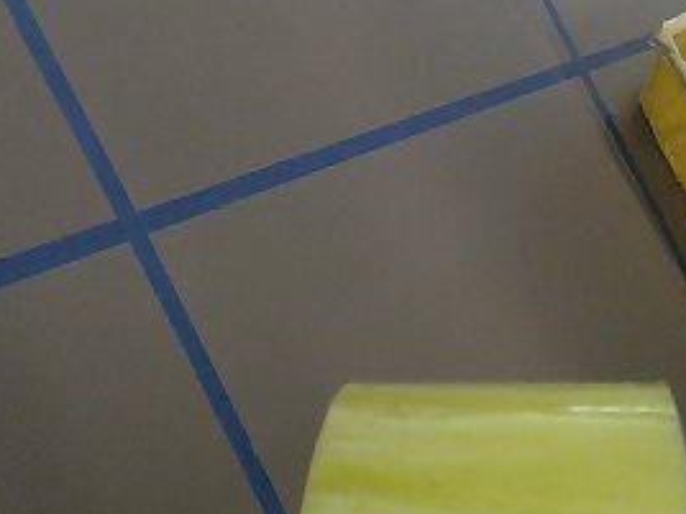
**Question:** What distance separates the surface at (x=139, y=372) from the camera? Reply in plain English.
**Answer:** That's 18.1 inches.

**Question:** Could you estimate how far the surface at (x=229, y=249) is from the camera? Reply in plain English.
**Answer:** Close to 20.1 inches.

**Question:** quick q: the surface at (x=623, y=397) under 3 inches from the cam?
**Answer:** Nope

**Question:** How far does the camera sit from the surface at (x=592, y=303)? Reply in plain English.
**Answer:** Maybe 26.8 inches.

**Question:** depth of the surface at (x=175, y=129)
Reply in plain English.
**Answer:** The surface at (x=175, y=129) sits about 20.3 inches away.

